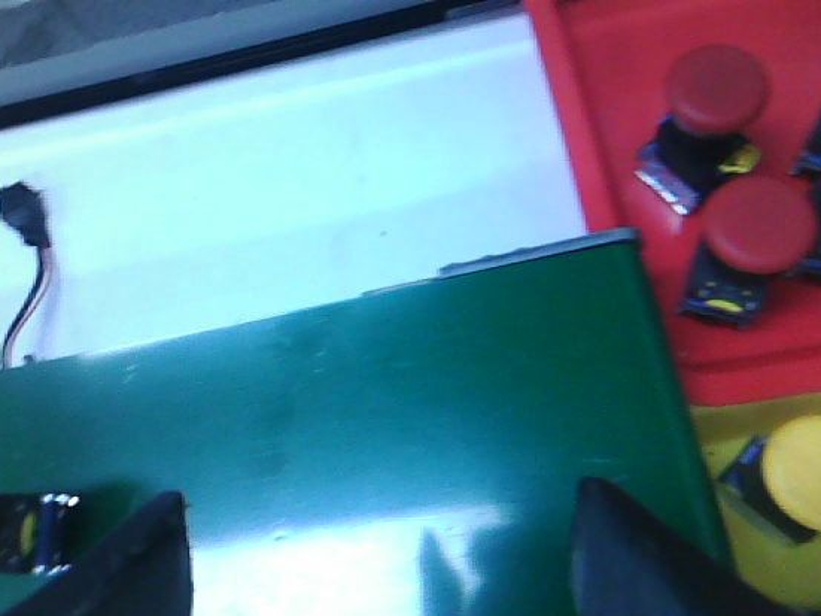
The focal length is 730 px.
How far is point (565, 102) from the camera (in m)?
0.348
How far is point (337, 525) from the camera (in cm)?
27.3
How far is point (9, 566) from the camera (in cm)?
27.4
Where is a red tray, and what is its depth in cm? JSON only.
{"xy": [610, 51], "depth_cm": 38.4}
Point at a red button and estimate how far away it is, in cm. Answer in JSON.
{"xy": [759, 220], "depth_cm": 26.7}
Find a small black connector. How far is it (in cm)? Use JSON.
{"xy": [20, 205], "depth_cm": 41.0}
